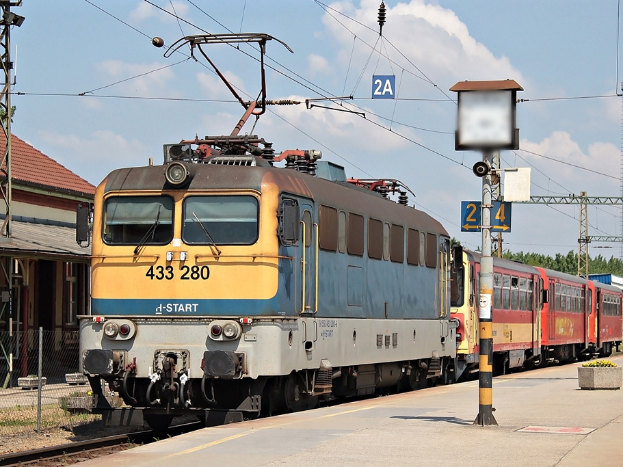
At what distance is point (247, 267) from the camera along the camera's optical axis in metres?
14.2

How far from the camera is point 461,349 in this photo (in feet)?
84.8

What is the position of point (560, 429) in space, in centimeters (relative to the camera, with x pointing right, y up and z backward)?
(311, -245, -1315)

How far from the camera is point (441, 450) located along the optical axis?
436 inches

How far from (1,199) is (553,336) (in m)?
18.6

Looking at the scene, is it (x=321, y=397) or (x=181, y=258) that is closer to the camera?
(x=181, y=258)

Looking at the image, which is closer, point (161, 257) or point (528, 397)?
point (161, 257)

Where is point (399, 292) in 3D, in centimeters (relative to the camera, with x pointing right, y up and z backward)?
(162, -109, -1937)

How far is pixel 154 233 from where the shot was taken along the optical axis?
1460cm

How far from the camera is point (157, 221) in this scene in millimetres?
14630

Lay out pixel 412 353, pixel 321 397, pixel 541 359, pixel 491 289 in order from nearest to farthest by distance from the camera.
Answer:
pixel 491 289, pixel 321 397, pixel 412 353, pixel 541 359

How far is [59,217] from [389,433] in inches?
801

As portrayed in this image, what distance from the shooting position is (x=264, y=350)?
1377 cm

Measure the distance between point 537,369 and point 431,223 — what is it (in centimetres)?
1298

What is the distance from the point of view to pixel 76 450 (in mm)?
13617

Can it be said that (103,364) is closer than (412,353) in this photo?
Yes

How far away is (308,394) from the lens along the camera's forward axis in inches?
613

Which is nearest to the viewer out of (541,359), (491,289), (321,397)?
(491,289)

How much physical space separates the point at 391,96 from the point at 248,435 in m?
13.1

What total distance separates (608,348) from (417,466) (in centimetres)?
3928

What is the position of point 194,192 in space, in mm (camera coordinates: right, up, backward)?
(-1605, 563, -14498)

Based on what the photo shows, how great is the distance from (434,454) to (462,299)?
15.4 m

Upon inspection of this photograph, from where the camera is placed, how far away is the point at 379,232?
18455 millimetres
